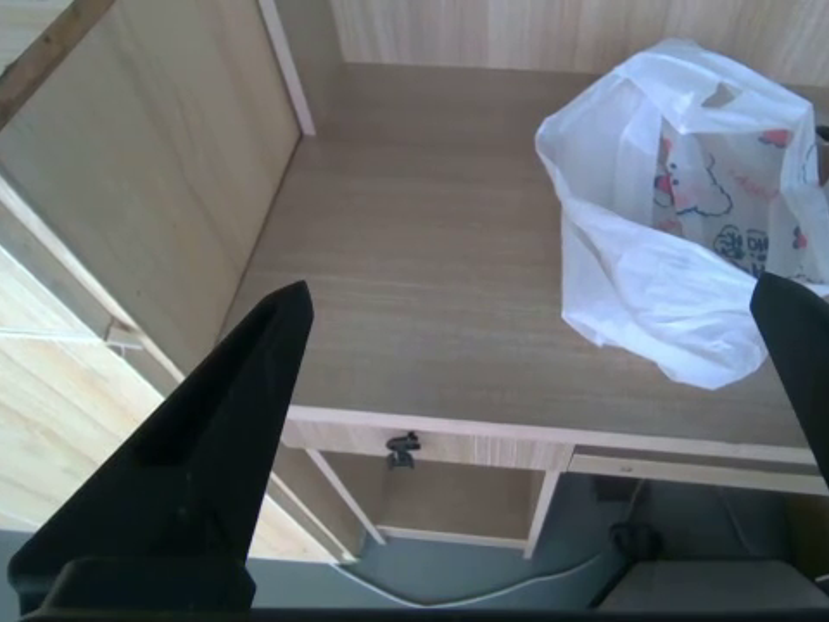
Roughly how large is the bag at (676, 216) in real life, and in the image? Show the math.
Actual span ≈ 23.5 cm
Opposite edges: (562, 235), (821, 193)
Apparent span = √((821 − 562)² + (235 − 193)²) = 262 px
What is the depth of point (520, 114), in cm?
65.1
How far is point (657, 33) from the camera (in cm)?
63.8
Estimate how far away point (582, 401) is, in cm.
45.2
